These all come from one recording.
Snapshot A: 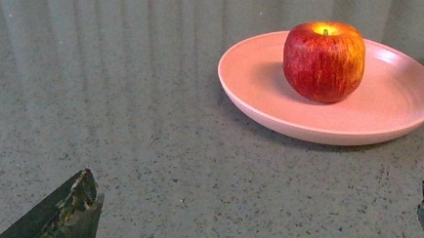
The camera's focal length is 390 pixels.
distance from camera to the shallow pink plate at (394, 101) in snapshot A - 0.35 m
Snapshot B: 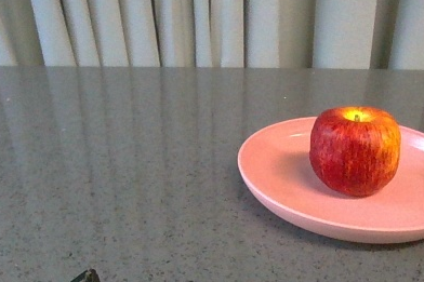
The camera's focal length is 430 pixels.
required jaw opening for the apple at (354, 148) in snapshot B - 0.07 m
